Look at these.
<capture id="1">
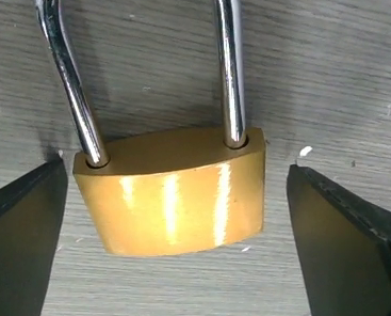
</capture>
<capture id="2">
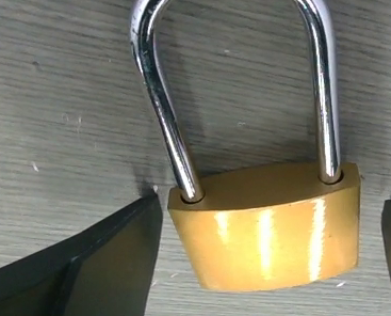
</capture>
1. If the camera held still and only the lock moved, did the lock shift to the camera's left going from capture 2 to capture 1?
yes
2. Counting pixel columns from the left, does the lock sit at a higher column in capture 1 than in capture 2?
no
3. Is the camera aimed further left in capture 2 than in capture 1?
yes
